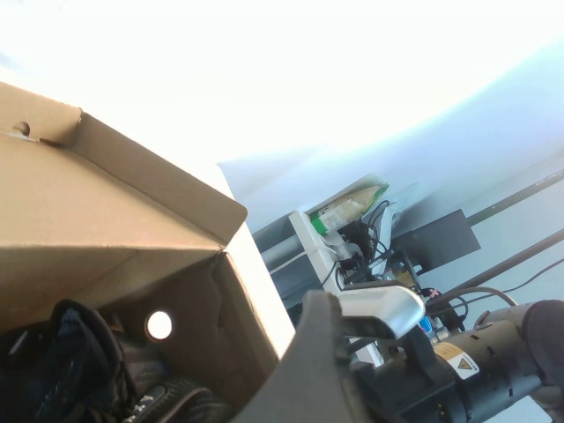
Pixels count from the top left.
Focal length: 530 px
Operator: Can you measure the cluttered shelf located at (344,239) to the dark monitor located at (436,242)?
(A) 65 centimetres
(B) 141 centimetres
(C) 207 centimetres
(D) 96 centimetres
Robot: (A)
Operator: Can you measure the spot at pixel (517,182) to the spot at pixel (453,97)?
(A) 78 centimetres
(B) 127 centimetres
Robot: (B)
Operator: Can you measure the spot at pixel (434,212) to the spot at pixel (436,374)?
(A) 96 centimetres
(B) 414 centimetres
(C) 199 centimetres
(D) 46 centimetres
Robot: (C)
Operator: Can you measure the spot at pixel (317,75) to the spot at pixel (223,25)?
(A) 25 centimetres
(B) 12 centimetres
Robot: (A)
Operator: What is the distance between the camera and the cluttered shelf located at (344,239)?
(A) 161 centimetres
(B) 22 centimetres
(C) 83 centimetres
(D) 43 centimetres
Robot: (A)
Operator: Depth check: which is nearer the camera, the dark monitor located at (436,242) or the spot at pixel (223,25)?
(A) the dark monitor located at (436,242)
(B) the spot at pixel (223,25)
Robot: (B)
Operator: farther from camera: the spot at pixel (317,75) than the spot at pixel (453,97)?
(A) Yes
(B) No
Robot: (B)
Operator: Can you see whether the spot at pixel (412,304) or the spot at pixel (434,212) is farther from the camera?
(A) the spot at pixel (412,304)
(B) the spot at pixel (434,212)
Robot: (B)
